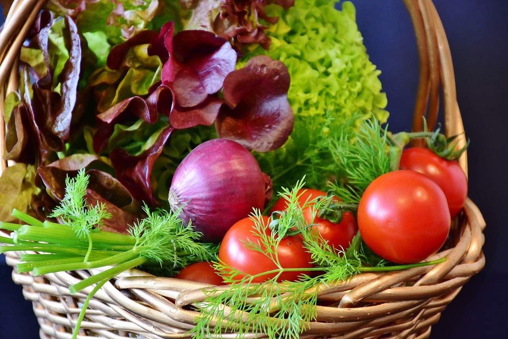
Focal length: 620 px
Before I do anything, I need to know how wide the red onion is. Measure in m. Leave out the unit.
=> 0.073
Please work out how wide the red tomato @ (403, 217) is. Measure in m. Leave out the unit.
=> 0.064
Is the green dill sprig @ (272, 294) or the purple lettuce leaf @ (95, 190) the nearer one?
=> green dill sprig
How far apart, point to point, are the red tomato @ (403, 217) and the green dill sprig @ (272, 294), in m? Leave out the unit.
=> 0.107
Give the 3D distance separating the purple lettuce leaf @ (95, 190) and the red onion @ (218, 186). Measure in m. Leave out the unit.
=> 0.124
